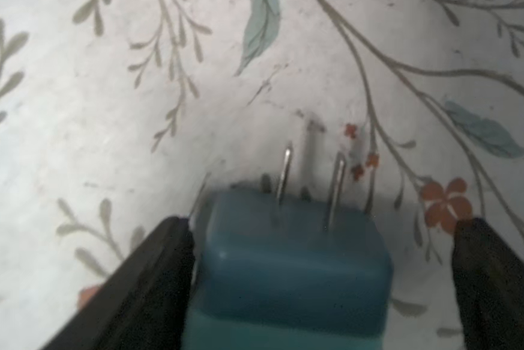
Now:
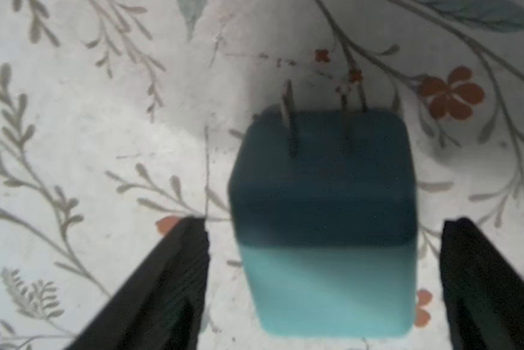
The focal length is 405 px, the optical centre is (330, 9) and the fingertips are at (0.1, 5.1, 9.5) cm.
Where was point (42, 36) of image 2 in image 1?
[88, 20]
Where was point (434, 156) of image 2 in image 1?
[416, 269]
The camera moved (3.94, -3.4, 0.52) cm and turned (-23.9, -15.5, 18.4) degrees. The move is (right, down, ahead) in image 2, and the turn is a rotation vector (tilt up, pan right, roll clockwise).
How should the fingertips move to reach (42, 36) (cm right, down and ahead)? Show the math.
Match in image 1: (88, 20)
Lens distortion: small
Corrected for the turn = (88, 20) rotated by (23.9, 15.5, -18.4) degrees = (200, -90)
Parallax in x = 200 - 42 = 158 px
Pixels from centre = 200 - 330 = -130 px
Depth = (focal length * move right - pixels from centre * move ahead) / parallax = (405 * 3.94 - (-130) * 0.52) / 158 = (1595.7 - (-67.6)) / 158 = 1663.3 / 158 = 10.5 cm
Right of the camera = (x - centre x) * depth / focal length = (42 - 330) * 10.5 / 405 = -7.5 cm
Down from the camera = (y - centre y) * depth / focal length = (36 - 9) * 10.5 / 405 = 0.7 cm
Offset = (right, down, depth) - fingertips = (-7.5, 0.7, 10.5) - (0.1, 5.1, 9.5) = (-7.6, -4.4, 1.0) cm
Between the fingers? no
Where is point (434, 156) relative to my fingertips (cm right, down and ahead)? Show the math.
Match in image 1: (416, 269)
Lens distortion: small
Corrected for the turn = (416, 269) rotated by (23.9, 15.5, -18.4) degrees = (570, 35)
Parallax in x = 570 - 434 = 136 px
Pixels from centre = 570 - 330 = 240 px
Depth = (focal length * move right - pixels from centre * move ahead) / parallax = (405 * 3.94 - 240 * 0.52) / 136 = (1595.7 - 124.8) / 136 = 1470.9 / 136 = 10.8 cm
Right of the camera ~ 2.8 cm
Down from the camera ~ 3.7 cm
Offset = (right, down, depth) - fingertips = (2.8, 3.7, 10.8) - (0.1, 5.1, 9.5) = (2.7, -1.4, 1.3) cm
Between the fingers? no
